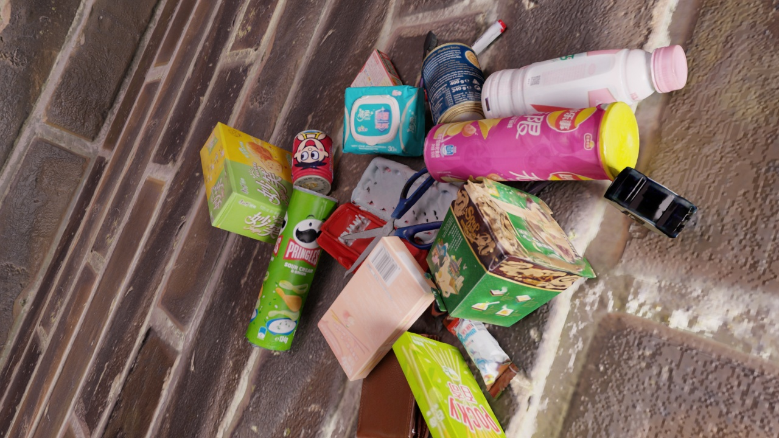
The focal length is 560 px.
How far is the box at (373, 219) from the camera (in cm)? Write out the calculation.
Edge pixels: (389, 159), (345, 276)
True span across the line of sight ≈ 16.0 cm
Span in the image = √((389 − 345)² + (276 − 159)²) = 125 px
Depth = focal length × true span / span in the image = 560 × 16.0 / 125 = 71.7 cm
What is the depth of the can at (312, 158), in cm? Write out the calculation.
Edge pixels: (315, 129), (312, 190)
True span across the line of sight ≈ 9.9 cm
Span in the image = √((315 − 312)² + (190 − 129)²) = 61 px
Depth = focal length × true span / span in the image = 560 × 9.9 / 61 = 90.9 cm
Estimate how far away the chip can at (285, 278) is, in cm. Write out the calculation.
Edge pixels: (317, 192), (265, 349)
True span across the line of sight ≈ 24.1 cm
Span in the image = √((317 − 265)² + (349 − 192)²) = 165 px
Depth = focal length × true span / span in the image = 560 × 24.1 / 165 = 81.8 cm
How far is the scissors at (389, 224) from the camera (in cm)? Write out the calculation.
Edge pixels: (426, 168), (345, 276)
True span across the line of sight ≈ 16.0 cm
Span in the image = √((426 − 345)² + (276 − 168)²) = 135 px
Depth = focal length × true span / span in the image = 560 × 16.0 / 135 = 66.4 cm
